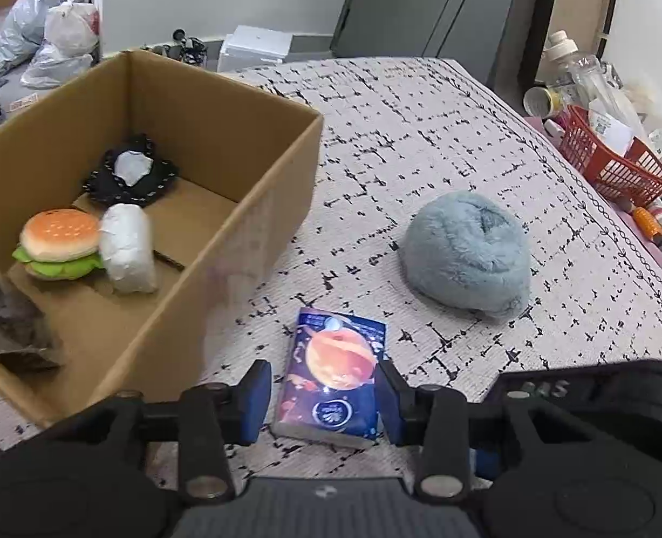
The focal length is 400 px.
Which is closer: the point at <46, 334>, the point at <103, 298>?
[A] the point at <46, 334>
[B] the point at <103, 298>

A

At what distance from the camera does the point at <349, 185> appear?
[A] 318 mm
[B] 614 mm

A

What distance separates the point at <290, 281> from the camera?
[A] 680 mm
[B] 251 mm
[C] 413 mm

B

